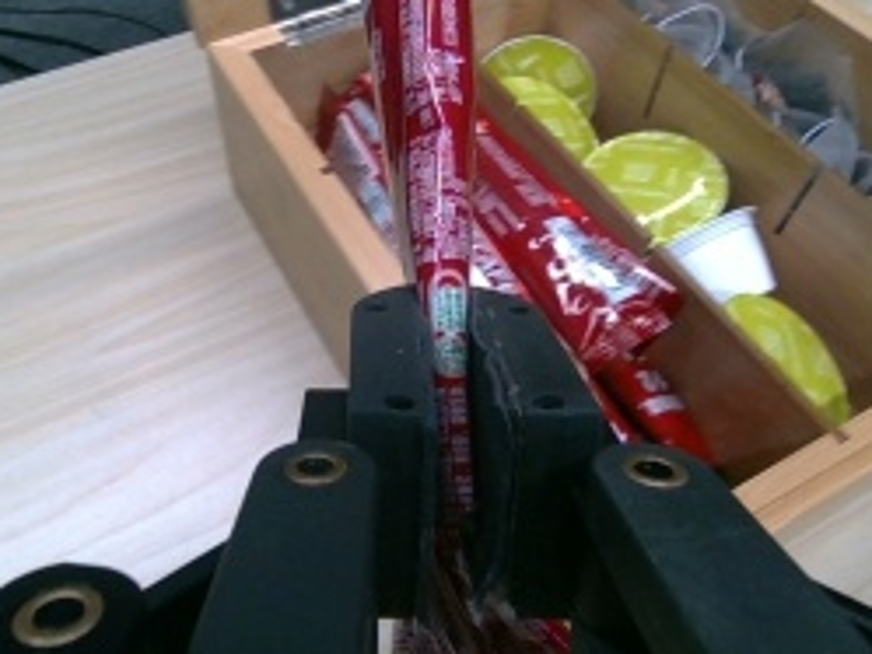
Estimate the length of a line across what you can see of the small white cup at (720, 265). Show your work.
Real span ≈ 2.3 cm
Endpoints: (709, 223), (729, 294)
Apparent span = √((729 - 709)² + (294 - 223)²) = 74 px
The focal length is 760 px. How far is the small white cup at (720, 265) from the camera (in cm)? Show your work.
Depth = focal length · real span / apparent span = 760 · 2.3 / 74 = 23.6 cm
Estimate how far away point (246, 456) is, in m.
0.26
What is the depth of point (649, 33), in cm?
27.8
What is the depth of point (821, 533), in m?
0.24
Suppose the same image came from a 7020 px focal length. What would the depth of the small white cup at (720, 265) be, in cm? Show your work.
Depth = focal length · real span / apparent span = 7020 · 2.3 / 74 = 218.2 cm
